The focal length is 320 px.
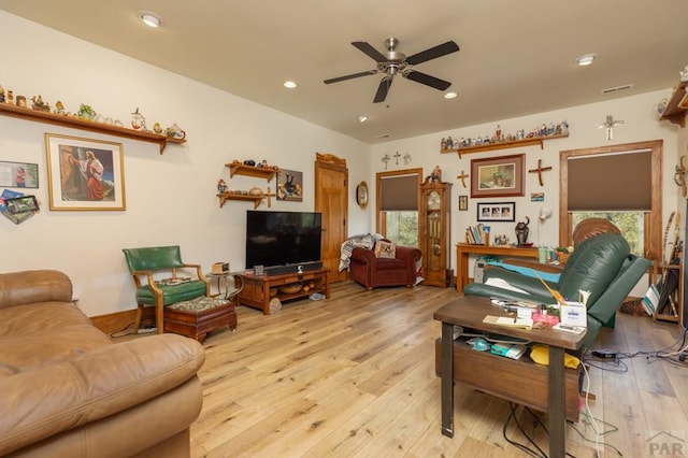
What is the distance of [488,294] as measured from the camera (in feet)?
6.62

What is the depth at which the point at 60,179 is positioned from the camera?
112 inches

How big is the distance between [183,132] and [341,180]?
284cm

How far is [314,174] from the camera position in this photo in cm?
525

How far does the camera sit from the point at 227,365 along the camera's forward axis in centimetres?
245

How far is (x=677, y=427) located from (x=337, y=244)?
4.52 m

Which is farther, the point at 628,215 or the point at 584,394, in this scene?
the point at 628,215

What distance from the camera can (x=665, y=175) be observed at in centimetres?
384

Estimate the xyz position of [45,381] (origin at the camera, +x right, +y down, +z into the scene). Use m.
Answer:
(-0.67, 0.34, 0.71)

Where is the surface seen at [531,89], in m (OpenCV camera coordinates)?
(2.27, -1.68, 3.82)

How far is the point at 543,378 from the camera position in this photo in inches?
55.5

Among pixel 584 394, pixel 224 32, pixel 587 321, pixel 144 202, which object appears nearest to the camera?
pixel 587 321

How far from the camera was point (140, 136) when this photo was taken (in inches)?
127

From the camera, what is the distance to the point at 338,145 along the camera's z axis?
5719 mm

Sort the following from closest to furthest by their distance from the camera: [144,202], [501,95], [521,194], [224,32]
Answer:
[224,32] → [144,202] → [501,95] → [521,194]

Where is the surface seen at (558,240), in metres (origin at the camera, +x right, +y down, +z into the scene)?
(3.08, 0.16, 4.54)

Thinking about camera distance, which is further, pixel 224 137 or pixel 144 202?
pixel 224 137

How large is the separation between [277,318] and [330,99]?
2826 millimetres

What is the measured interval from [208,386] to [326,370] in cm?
82

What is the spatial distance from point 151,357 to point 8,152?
2.98 metres

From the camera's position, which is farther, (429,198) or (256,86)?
(429,198)

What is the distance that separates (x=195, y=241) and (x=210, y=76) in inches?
74.6

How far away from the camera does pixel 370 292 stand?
490cm
